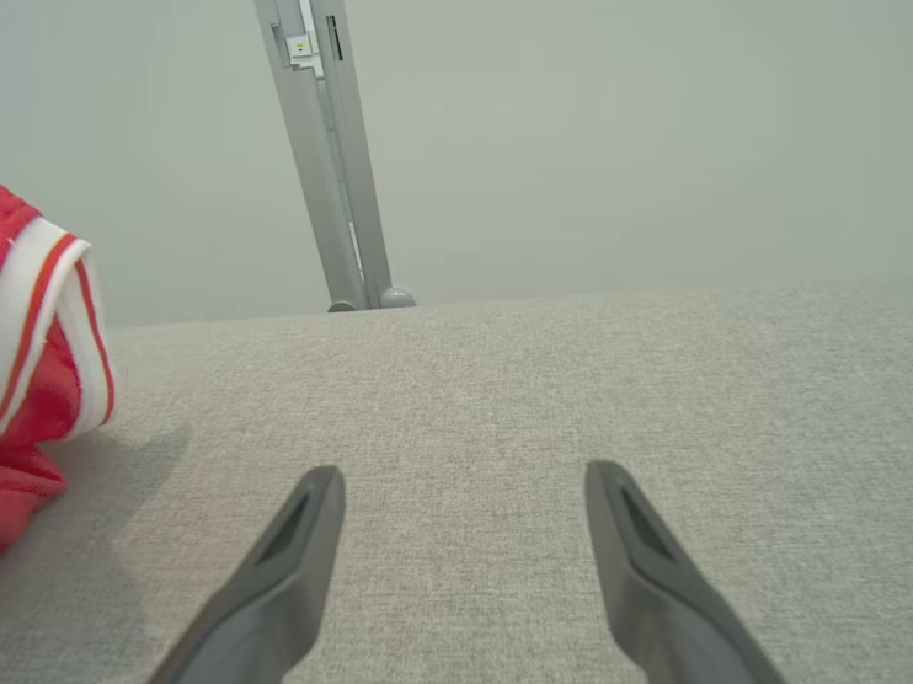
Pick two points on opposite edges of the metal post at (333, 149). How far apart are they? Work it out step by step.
Actual size ≈ 7.4 cm
Edges: (294, 159), (367, 141)
Size in the image = √((367 - 294)² + (159 - 141)²) = 75 px
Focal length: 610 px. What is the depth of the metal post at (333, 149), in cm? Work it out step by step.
Distance = focal length × actual size / size in the image = 610 × 7.4 / 75 = 60.2 cm
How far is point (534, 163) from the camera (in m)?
0.591
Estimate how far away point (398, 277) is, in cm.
68.6
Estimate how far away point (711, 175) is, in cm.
58.1
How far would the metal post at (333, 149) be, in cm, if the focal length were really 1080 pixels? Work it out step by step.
Distance = focal length × actual size / size in the image = 1080 × 7.4 / 75 = 106.6 cm
